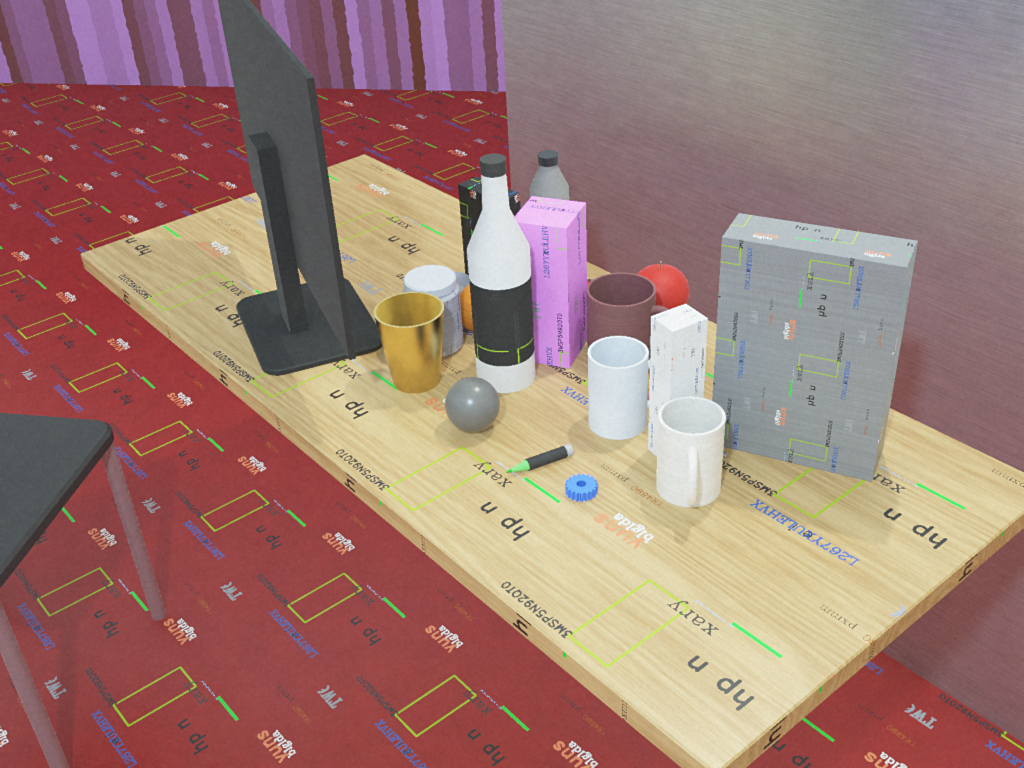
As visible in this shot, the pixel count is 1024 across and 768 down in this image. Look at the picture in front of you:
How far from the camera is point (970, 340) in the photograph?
167.7 cm

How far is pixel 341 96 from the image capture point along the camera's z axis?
4.678 m

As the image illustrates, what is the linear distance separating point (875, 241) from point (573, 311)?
0.419 m

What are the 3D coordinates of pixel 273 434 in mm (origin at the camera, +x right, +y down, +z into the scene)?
(-575, 122, 2747)

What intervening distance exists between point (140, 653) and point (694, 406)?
138.8cm

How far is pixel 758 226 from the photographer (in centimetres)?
120.1

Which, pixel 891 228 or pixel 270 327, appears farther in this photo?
pixel 891 228

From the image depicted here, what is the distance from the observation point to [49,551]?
243.5 cm

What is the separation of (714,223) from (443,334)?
2.283 ft

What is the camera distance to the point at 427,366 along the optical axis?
4.700 feet

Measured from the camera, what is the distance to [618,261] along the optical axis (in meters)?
2.232

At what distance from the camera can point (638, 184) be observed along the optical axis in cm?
209.9

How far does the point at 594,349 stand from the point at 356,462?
31.1 centimetres

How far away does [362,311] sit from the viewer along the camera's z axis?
1615 millimetres

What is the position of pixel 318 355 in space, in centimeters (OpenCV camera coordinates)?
(-25.9, -3.8, 152.3)

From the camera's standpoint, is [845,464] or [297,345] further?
[297,345]

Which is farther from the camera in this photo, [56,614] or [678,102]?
[56,614]
